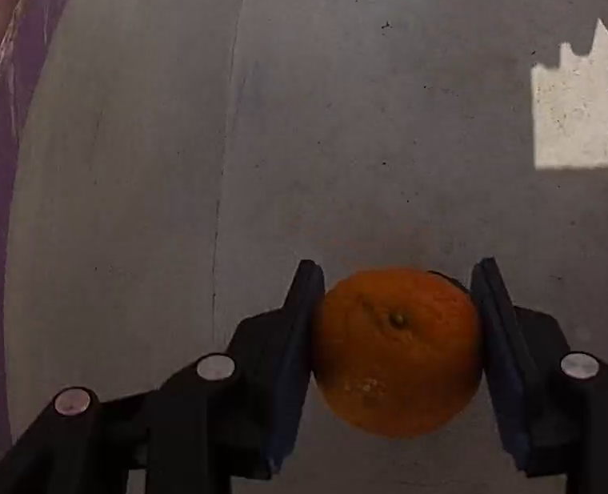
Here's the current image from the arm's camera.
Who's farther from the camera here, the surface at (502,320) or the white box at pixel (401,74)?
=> The white box at pixel (401,74).
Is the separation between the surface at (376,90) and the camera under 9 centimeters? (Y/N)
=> N.
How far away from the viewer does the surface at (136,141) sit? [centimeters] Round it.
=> 15 centimeters.
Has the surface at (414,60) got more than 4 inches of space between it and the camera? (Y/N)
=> Y.
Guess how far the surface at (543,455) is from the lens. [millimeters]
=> 63 millimeters.
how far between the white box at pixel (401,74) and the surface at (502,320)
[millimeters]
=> 137 millimeters.
